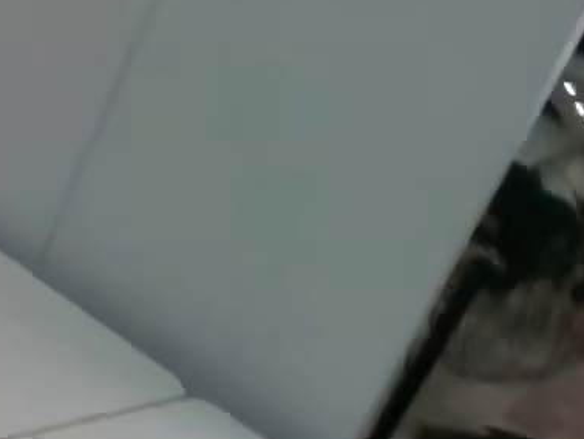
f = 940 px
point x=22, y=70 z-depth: 95 centimeters
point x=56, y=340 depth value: 80 centimeters
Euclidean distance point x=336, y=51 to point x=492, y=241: 69 centimeters
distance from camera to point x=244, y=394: 88 centimeters
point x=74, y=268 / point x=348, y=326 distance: 29 centimeters
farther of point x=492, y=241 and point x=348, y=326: point x=492, y=241
